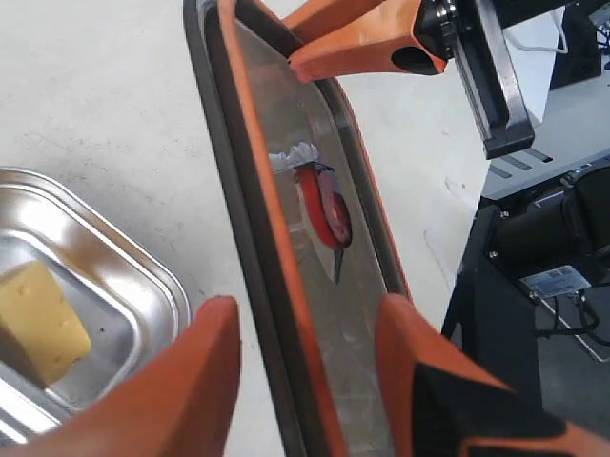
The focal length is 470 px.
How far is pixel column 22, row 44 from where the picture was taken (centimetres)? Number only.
37.0
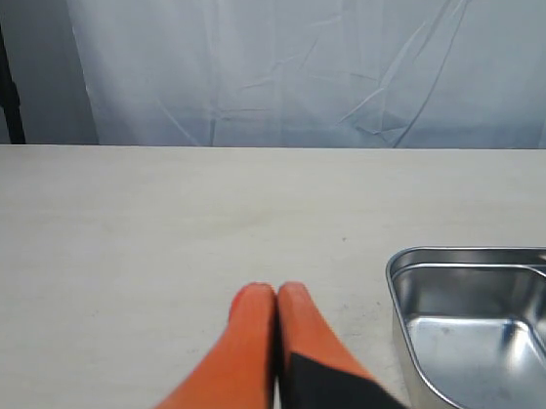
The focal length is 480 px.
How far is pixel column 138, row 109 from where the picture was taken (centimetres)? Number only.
77.5
